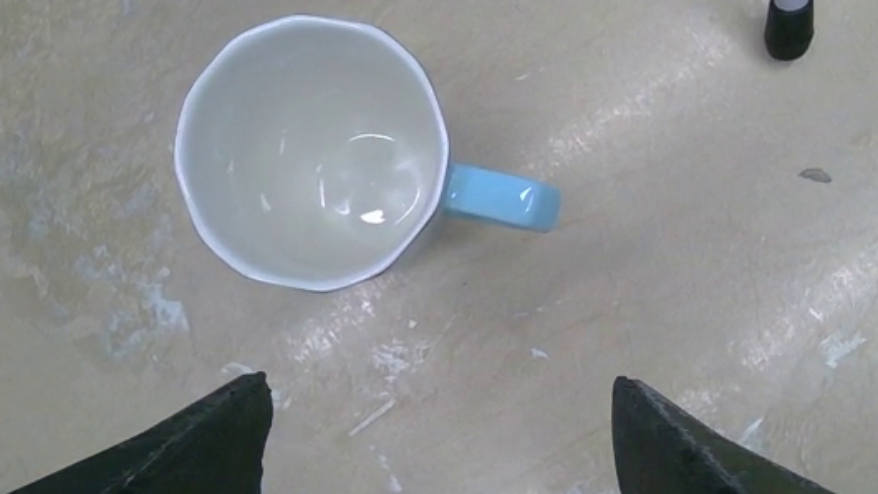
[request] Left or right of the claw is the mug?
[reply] left
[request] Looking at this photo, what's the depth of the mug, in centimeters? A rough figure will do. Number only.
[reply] 31
